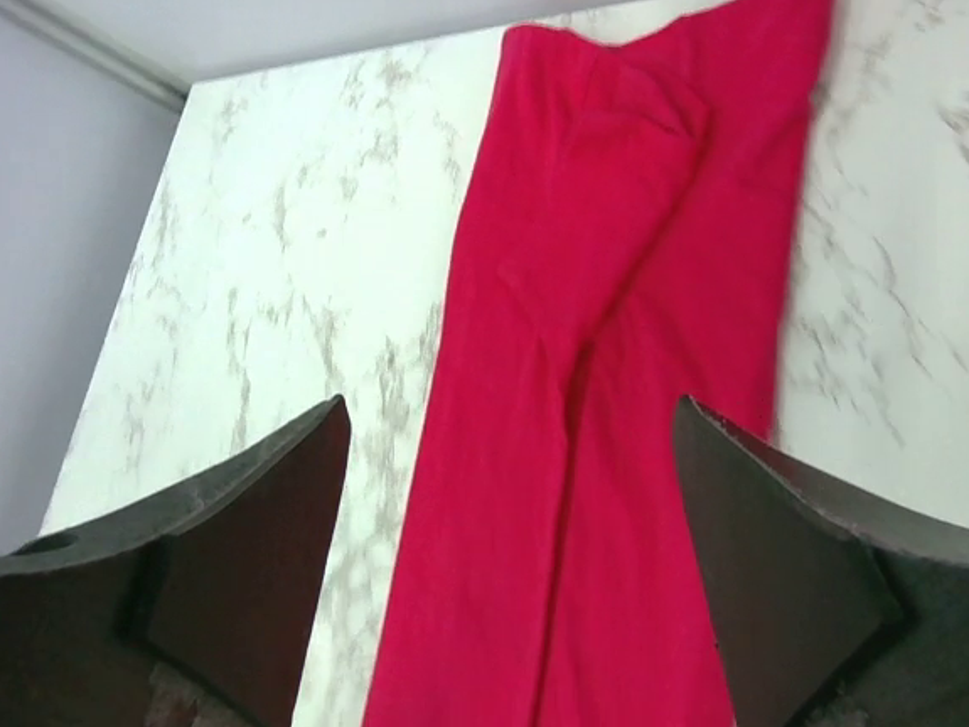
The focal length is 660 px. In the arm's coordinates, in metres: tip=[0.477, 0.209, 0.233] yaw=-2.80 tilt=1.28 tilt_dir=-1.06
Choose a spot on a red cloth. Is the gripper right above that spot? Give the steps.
Red cloth: at (615, 289)
Going straight down, the gripper lands at: (731, 501)
Offset right in the image ≈ -0.049 m
Offset up in the image ≈ 0.121 m
Image right, in the arm's axes = (cos(yaw), sin(yaw)) = (cos(-2.80), sin(-2.80)) = (-0.942, -0.335)
Image up, in the arm's axes = (-sin(yaw), cos(yaw)) = (0.335, -0.942)
Move = offset right * image right + offset up * image up = -0.049 * (-0.942, -0.335) + 0.121 * (0.335, -0.942) = (0.087, -0.098) m
Target = tip + move = (0.477, 0.209) + (0.087, -0.098) = (0.564, 0.111) m
Distance to move = sqrt(0.087^2 + (-0.098)^2) = 0.131 m
Lined up (within 0.02 m)? 0.131 >= 0.02, so no
